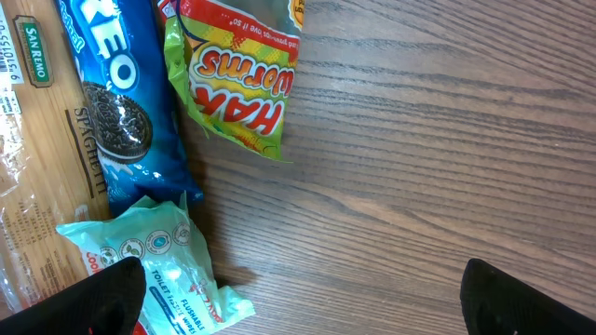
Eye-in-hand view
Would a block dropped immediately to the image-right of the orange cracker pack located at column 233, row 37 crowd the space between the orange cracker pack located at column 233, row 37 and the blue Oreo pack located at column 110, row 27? No
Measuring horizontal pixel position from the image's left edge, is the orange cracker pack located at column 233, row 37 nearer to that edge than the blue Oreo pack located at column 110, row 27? No
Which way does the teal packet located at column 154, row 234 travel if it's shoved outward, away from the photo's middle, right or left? Left
